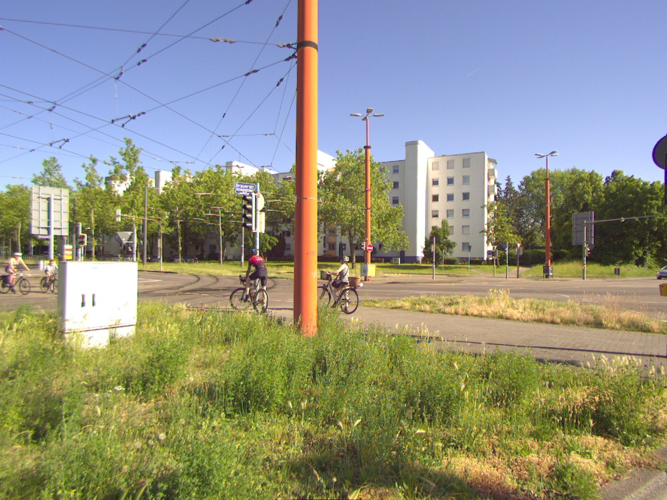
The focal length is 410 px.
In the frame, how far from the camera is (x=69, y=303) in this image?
642cm

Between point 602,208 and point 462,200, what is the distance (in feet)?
67.1

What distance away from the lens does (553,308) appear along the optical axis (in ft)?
35.0

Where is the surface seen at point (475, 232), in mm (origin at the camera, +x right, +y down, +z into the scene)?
(24049, -2886, 70153)

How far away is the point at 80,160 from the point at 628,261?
246ft

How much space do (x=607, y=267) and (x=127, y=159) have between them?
58237 millimetres

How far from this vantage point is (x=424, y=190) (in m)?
74.1

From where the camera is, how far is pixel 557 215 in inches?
3020

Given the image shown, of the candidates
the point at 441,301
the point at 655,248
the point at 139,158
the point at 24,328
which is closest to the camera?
the point at 24,328

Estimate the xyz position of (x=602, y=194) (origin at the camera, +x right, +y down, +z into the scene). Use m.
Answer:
(40.75, -8.05, 62.71)

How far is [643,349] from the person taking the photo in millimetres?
6920

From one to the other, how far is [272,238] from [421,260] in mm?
27265

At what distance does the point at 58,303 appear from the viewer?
6.47 metres

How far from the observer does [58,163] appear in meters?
56.0

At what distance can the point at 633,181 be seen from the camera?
57736 millimetres

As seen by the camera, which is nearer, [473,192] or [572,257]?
[572,257]

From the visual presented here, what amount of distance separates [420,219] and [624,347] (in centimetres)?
6579

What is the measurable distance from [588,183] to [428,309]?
255ft

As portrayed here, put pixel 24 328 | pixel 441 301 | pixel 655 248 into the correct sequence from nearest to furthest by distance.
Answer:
pixel 24 328 → pixel 441 301 → pixel 655 248

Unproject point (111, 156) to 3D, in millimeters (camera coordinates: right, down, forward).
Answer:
(-24153, -9827, 44427)

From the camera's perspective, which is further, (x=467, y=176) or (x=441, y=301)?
(x=467, y=176)

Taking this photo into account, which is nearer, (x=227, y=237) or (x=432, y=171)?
(x=432, y=171)

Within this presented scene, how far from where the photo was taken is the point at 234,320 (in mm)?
7364
